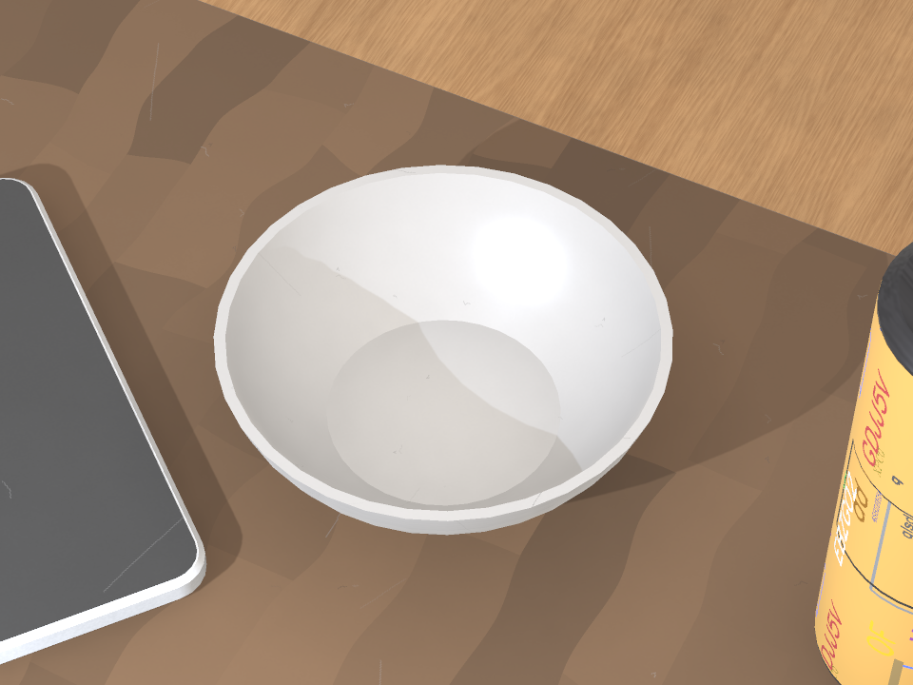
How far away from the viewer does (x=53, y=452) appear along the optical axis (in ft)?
2.28

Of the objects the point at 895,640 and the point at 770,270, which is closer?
the point at 895,640

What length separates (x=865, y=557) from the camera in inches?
24.10

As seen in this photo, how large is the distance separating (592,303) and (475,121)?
0.09m

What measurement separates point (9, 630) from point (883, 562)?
8.57 inches

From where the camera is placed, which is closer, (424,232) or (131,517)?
(131,517)

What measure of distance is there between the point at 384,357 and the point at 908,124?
131.3 centimetres

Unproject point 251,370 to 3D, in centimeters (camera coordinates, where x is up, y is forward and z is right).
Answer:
(-0.7, 69.4, -5.4)

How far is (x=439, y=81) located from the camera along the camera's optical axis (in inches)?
78.74

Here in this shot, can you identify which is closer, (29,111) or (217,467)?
(217,467)

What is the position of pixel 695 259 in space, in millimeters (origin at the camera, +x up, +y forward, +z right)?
(24, 749, 68)

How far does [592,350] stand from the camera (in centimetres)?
71.1

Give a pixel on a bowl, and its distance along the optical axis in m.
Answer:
(443,347), 0.723 m

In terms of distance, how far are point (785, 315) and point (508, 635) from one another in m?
0.13

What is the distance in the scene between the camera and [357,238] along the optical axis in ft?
2.37

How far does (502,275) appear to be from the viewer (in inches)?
28.63

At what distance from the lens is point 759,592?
67.7 cm

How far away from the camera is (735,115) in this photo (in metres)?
1.98
